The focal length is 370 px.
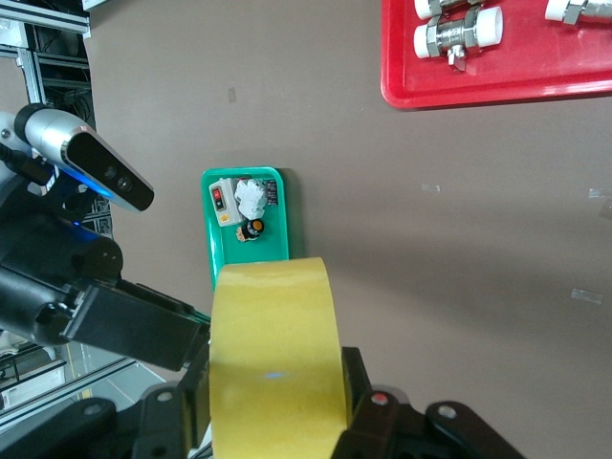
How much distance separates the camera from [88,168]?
0.20 metres

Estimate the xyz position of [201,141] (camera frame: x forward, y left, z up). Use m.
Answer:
(0.905, 0.263, 0.221)

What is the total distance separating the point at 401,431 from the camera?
10.2 centimetres

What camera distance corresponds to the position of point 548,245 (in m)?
0.49

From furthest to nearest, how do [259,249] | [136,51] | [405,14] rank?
[136,51], [259,249], [405,14]

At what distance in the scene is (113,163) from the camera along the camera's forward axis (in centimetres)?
21.7

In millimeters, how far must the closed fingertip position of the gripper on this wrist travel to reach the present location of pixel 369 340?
573

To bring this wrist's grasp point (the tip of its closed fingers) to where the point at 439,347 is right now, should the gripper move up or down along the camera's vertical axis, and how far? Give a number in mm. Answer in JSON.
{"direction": "down", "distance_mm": 134}

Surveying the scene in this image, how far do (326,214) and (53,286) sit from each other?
0.54m

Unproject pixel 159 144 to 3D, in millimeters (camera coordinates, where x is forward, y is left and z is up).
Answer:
(1027, 416, 240)

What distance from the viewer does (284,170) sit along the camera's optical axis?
753mm

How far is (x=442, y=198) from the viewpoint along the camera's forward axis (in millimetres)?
562

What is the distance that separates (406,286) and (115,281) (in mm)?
502

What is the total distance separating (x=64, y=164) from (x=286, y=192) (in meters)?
0.58

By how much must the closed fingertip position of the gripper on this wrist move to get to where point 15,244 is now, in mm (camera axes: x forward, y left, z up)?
(22, 138, 53)

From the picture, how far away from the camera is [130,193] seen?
240 mm

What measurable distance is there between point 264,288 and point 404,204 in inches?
19.10

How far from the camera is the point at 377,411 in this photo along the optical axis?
4.27 inches

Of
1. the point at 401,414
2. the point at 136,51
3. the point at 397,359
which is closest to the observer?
the point at 401,414

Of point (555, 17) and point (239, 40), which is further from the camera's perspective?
point (239, 40)

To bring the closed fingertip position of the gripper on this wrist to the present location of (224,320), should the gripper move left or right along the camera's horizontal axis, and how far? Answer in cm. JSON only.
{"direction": "left", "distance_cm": 2.3}

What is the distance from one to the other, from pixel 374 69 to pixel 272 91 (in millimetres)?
229

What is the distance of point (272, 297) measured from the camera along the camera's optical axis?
0.15 meters

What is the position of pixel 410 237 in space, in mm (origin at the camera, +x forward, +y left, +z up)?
(609, -168, -11)

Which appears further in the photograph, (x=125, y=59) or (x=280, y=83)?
(x=125, y=59)

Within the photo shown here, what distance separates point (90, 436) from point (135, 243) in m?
1.25

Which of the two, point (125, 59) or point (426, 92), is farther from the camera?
point (125, 59)
